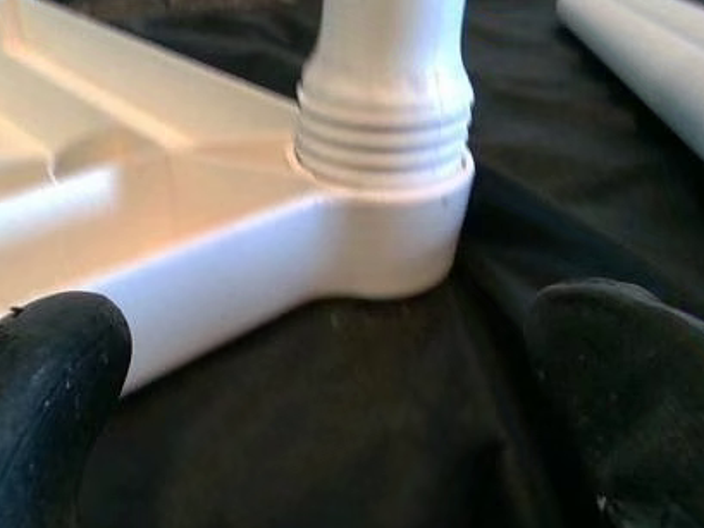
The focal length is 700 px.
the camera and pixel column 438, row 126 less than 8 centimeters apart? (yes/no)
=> No.
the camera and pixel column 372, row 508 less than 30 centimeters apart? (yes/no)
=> Yes.
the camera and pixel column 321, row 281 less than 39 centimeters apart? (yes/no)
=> Yes.
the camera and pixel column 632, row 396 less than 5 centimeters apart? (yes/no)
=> No.
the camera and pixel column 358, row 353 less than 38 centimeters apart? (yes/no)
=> Yes.
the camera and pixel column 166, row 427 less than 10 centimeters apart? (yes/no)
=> No.
